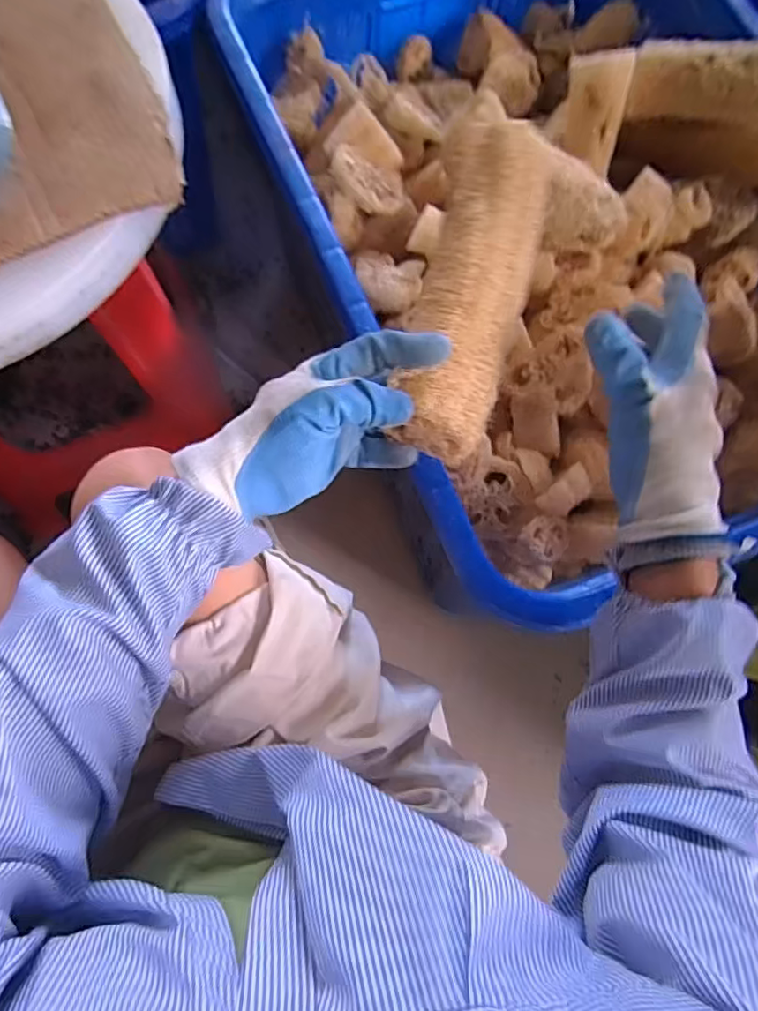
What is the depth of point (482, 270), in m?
0.36
